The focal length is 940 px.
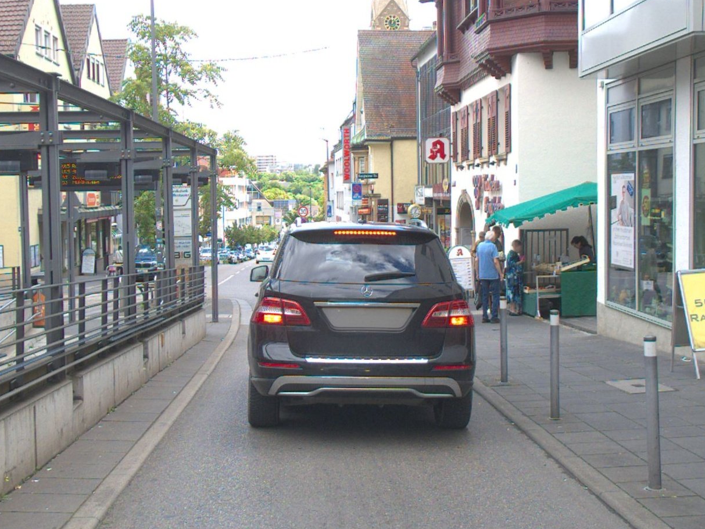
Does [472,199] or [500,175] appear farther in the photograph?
[472,199]

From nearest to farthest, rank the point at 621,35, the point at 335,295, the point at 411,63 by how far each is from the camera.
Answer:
the point at 335,295 < the point at 621,35 < the point at 411,63

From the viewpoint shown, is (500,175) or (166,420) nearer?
(166,420)

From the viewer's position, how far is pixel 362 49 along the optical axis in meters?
60.1

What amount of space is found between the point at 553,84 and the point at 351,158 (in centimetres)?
4831

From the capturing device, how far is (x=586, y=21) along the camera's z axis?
14035 mm

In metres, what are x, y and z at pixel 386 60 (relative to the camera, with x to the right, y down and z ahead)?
(2.14, -12.40, 59.79)

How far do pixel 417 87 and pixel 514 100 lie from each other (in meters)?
33.0

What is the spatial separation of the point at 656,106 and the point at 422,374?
7338mm

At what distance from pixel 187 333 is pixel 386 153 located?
44.2m

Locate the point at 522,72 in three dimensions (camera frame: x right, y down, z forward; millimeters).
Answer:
(3832, -4134, 21238)

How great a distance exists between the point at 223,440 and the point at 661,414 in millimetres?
3837

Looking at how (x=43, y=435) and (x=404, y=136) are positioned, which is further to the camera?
(x=404, y=136)

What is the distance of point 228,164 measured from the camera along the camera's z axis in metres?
23.7

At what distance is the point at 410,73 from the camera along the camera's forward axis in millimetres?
59460

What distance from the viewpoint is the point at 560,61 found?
69.7 feet

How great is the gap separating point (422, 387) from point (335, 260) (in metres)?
1.19

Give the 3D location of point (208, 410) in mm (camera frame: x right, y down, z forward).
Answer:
(-1366, 1315, 8874)

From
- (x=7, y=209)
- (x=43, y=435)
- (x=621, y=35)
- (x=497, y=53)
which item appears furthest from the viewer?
(x=7, y=209)

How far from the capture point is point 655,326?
43.8 feet

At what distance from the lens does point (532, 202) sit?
1969 cm

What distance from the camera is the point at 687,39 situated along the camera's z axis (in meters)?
10.5

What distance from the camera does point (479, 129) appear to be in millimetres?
25922
